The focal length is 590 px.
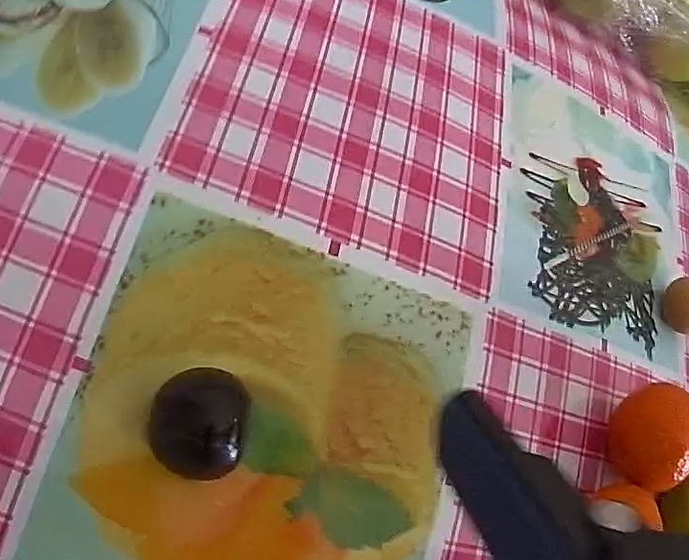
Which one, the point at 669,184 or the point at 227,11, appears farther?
the point at 669,184

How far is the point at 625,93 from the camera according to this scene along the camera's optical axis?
0.290 meters

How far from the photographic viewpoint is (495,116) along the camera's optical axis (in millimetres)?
239

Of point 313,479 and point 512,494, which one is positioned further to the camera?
point 313,479

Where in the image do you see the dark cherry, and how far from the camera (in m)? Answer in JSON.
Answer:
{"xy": [198, 424], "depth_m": 0.131}

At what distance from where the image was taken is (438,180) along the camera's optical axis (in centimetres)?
21.4

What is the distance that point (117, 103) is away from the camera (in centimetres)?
17.1

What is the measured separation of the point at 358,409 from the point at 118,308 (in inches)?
3.01

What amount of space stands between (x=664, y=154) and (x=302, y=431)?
25.2 centimetres

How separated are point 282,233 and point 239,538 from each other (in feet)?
0.300

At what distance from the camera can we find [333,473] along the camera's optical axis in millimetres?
165

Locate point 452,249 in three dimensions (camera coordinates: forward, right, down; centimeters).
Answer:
(20.7, 3.9, -1.0)

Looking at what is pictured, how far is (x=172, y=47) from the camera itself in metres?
0.186

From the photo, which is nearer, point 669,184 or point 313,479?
point 313,479

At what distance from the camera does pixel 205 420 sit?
0.132 meters

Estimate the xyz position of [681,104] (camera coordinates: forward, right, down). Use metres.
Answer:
(0.322, 0.223, -0.102)

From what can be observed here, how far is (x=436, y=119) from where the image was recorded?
8.81 inches

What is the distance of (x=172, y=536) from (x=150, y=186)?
0.102 metres
